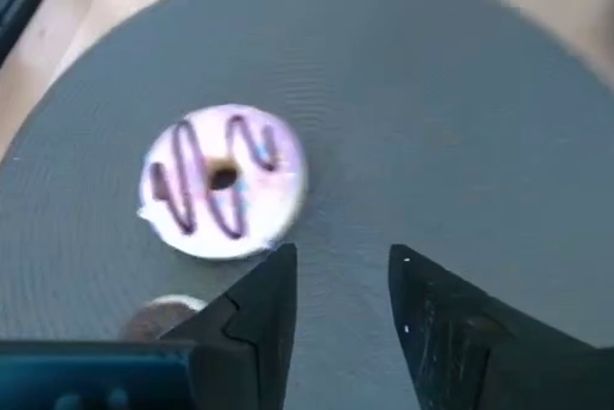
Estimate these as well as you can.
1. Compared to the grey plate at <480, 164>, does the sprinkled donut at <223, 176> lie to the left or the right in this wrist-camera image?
left
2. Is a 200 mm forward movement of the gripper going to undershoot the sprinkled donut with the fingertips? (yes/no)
no
